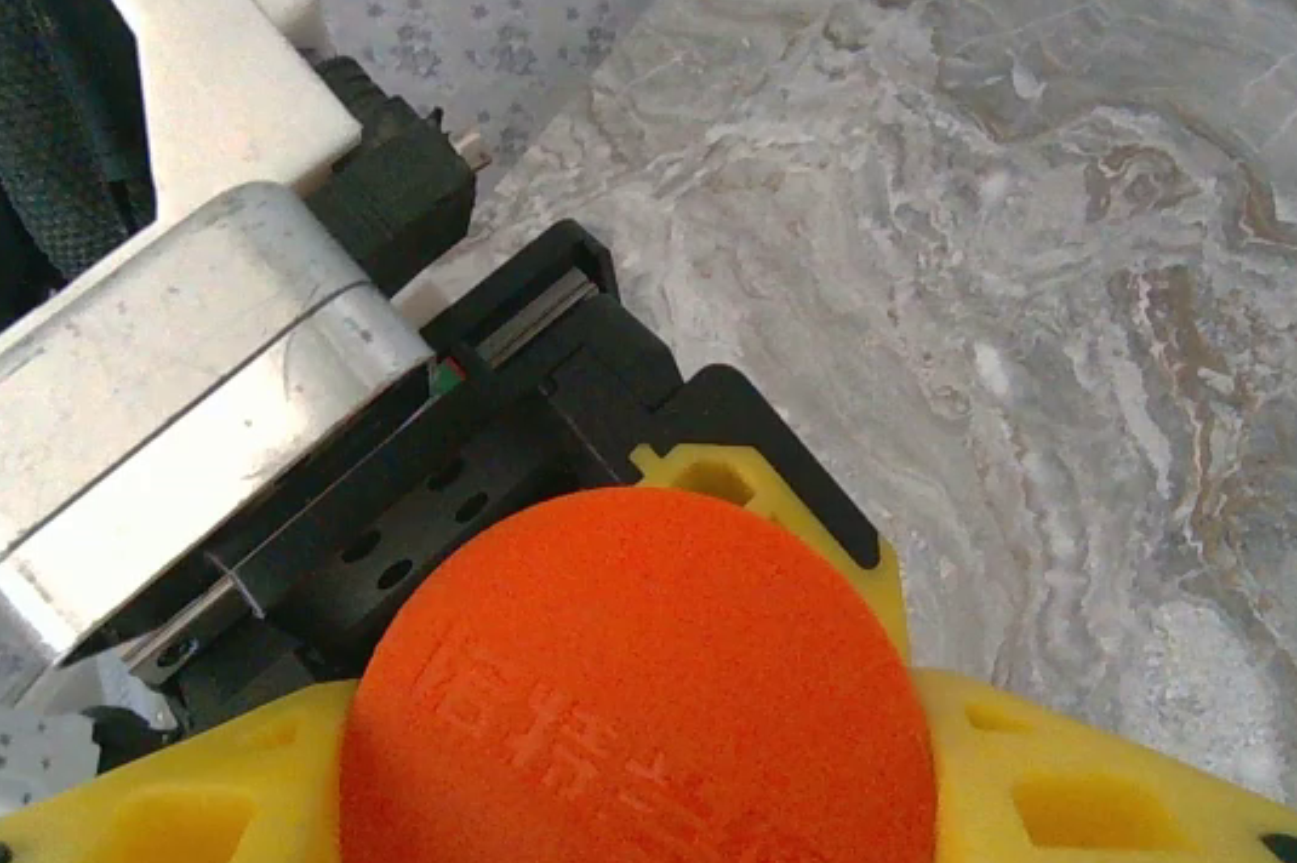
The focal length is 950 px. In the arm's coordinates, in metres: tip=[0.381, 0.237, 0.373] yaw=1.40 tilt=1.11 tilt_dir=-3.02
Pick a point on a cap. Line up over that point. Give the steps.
Cap: pixel (641, 730)
Spot straight below the gripper: (629, 735)
Offset right in the picture ≈ 0.010 m
Offset up in the picture ≈ -0.003 m
Picture right, in the arm's axes = (cos(yaw), sin(yaw)) = (cos(1.40), sin(1.40)) = (0.170, 0.985)
Picture up, in the arm's axes = (-sin(yaw), cos(yaw)) = (-0.985, 0.170)
Move = offset right × picture right + offset up × picture up = 0.010 × (0.170, 0.985) + (-0.003) × (-0.985, 0.170) = (0.005, 0.009) m
New position = tip + move = (0.381, 0.237) + (0.005, 0.009) = (0.386, 0.246) m
Length of the move = √(0.005² + 0.009²) = 0.010 m
Already lined up (within 0.02 m)? 0.010 < 0.02, so yes
